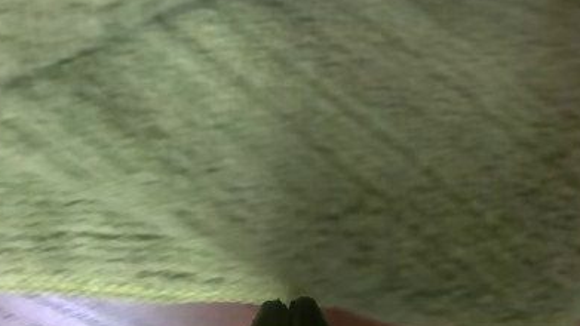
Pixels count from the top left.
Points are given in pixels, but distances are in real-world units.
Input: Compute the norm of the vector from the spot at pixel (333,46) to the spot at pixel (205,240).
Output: Approximately 5.0 centimetres.
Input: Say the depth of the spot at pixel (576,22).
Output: Depth: 10.1 centimetres.
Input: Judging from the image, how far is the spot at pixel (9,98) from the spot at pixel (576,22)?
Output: They're about 12.2 centimetres apart.
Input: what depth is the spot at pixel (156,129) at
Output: It's roughly 10.3 centimetres from the lens.
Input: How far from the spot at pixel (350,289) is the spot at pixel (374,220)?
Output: About 1.7 centimetres apart.
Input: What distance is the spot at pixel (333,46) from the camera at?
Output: Depth: 10.1 centimetres.
